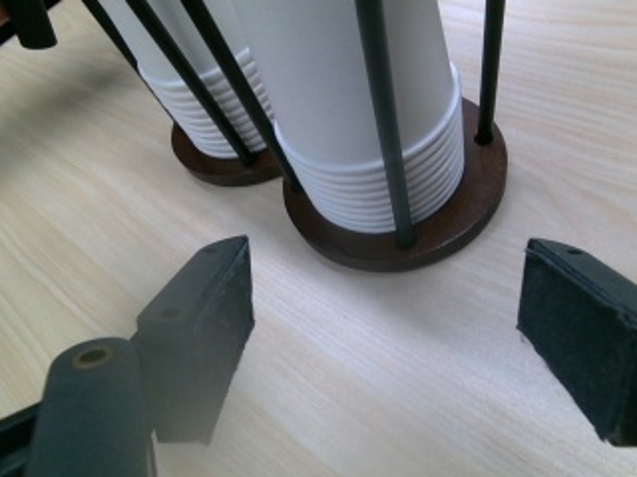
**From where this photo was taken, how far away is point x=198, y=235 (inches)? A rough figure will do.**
9

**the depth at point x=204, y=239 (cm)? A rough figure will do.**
23

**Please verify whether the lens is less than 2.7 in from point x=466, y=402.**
no

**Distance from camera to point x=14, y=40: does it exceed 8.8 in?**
yes

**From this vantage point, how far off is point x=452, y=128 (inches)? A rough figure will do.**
6

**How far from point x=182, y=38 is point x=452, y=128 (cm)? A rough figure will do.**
12

